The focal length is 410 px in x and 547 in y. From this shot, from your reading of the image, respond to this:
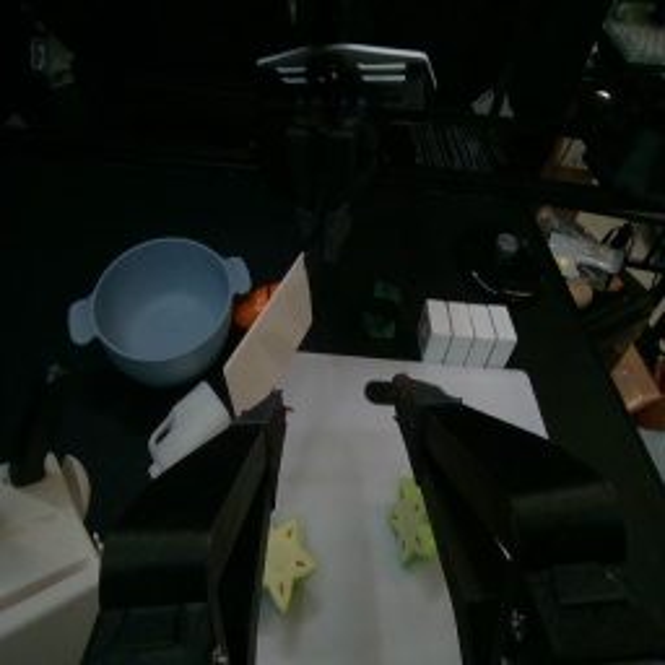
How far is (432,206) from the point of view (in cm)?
59.8

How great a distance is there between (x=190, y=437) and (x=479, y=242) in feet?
1.352

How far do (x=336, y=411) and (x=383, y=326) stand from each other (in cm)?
9.7

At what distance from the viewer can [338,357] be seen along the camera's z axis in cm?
43.0

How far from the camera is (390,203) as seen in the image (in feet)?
1.933

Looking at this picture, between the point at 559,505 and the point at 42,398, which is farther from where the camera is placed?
the point at 42,398

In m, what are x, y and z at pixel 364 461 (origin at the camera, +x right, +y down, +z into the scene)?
(0.029, 0.086, 0.371)

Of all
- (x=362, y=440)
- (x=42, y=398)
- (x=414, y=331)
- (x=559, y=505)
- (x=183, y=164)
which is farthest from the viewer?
(x=183, y=164)

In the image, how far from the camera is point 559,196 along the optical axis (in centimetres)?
66.5

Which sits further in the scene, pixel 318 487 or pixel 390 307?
pixel 390 307

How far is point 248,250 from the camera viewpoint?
1.635 ft

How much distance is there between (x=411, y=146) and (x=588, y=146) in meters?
0.338

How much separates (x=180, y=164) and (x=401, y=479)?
1.483ft

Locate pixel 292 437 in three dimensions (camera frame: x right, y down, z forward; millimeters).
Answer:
(-38, 71, 374)

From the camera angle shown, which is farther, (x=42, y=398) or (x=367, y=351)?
(x=367, y=351)

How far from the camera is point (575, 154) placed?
2.666 feet

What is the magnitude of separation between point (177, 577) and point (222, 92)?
66.6cm

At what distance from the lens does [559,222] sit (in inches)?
39.59

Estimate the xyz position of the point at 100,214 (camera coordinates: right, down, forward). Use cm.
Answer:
(-29.0, -11.3, 50.2)

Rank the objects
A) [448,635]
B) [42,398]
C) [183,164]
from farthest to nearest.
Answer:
[183,164] → [448,635] → [42,398]

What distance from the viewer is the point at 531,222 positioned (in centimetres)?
61.3

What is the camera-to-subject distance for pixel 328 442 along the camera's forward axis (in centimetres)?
37.6

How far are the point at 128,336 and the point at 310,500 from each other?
0.210 m
